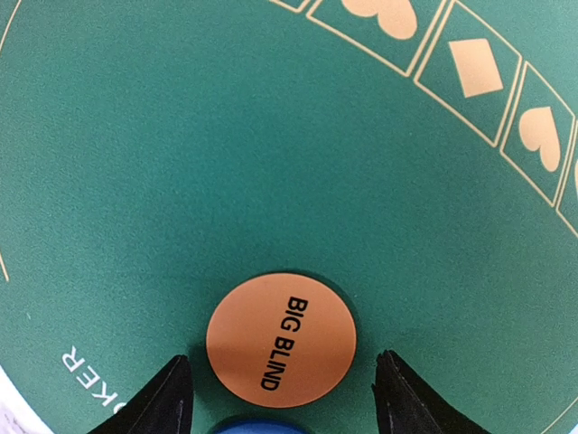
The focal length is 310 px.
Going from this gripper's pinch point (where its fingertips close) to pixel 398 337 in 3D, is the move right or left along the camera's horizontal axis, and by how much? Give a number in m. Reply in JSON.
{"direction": "right", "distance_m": 0.041}

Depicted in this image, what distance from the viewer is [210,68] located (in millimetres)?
94

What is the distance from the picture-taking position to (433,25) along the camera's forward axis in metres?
0.099

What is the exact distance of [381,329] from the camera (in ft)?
0.326

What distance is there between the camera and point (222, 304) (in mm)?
92

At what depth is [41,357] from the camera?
0.091m

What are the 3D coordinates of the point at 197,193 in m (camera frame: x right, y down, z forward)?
(-0.026, -0.007, 0.095)

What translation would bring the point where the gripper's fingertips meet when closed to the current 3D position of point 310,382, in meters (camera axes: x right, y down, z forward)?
(0.008, 0.004, 0.000)

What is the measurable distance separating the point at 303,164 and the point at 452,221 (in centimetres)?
5.8

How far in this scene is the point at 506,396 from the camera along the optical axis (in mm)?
105

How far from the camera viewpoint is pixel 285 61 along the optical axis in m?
0.096

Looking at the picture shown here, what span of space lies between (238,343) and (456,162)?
9.8cm

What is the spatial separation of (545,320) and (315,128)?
138mm

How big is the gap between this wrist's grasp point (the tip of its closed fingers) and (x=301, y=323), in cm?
1.9

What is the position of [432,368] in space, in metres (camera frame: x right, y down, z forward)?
(0.058, 0.059, 0.101)

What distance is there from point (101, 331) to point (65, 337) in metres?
0.019

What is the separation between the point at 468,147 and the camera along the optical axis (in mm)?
100

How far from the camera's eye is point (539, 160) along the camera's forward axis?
0.338ft

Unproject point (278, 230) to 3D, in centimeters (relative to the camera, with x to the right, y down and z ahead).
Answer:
(-0.1, 0.5, 9.7)

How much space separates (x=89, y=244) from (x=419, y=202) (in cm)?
11.4

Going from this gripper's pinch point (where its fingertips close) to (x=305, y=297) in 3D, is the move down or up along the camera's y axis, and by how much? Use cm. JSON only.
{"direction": "up", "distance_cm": 2.6}

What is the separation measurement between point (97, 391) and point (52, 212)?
0.231 feet
